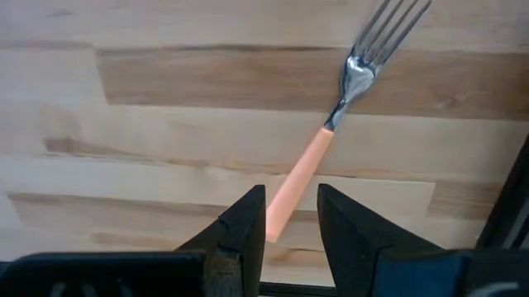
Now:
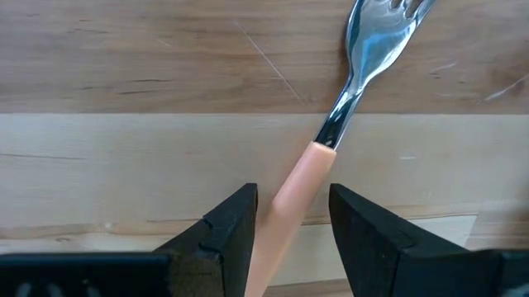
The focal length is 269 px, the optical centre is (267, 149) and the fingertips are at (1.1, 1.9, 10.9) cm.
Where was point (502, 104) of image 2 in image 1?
[442, 111]
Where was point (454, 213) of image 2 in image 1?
[419, 179]
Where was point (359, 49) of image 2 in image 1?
[347, 82]
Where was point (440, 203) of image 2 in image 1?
[407, 171]
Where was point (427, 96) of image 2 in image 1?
[392, 106]
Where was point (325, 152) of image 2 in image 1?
[328, 133]
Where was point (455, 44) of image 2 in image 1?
[407, 77]
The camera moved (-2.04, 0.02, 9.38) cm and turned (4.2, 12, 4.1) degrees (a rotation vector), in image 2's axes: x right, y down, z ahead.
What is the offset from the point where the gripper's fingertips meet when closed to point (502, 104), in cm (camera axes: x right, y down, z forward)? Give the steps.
Same point in image 1: (442, 111)
Lens distortion: small
With the camera's turn undone = (442, 111) rotated by (-4.2, -12, -4.1) degrees = (367, 125)
Disparity in x = 367 - 502 = -135 px
Pixels from centre = 367 - 267 = 100 px
Depth = (focal length × move right - pixels from centre × move ahead) / disparity = (269 × (-2.04) - 100 × 9.38) / (-135) = (-548.76 - 938) / (-135) = -1486.76 / (-135) = 11.0 cm
Right of the camera = (x - centre x) × depth / focal length = (502 - 267) × 11.0 / 269 = 9.6 cm
Down from the camera = (y - centre y) × depth / focal length = (104 - 149) × 11.0 / 269 = -1.8 cm
From the fingertips = (right, down, depth) - fingertips = (9.6, -1.8, 11.0) - (1.1, 1.9, 10.9) = (8.5, -3.7, 0.1) cm
Between the fingers? no
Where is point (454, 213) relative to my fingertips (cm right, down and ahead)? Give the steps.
Same point in image 1: (419, 179)
Lens distortion: small
With the camera's turn undone = (419, 179) rotated by (-4.2, -12, -4.1) degrees = (355, 187)
Disparity in x = 355 - 454 = -99 px
Pixels from centre = 355 - 267 = 88 px
Depth = (focal length × move right - pixels from centre × move ahead) / disparity = (269 × (-2.04) - 88 × 9.38) / (-99) = (-548.76 - 825.44) / (-99) = -1374.2 / (-99) = 13.9 cm
Right of the camera = (x - centre x) × depth / focal length = (454 - 267) × 13.9 / 269 = 9.7 cm
Down from the camera = (y - centre y) × depth / focal length = (213 - 149) × 13.9 / 269 = 3.3 cm
From the fingertips = (right, down, depth) - fingertips = (9.7, 3.3, 13.9) - (1.1, 1.9, 10.9) = (8.6, 1.4, 3.0) cm
Between the fingers? no
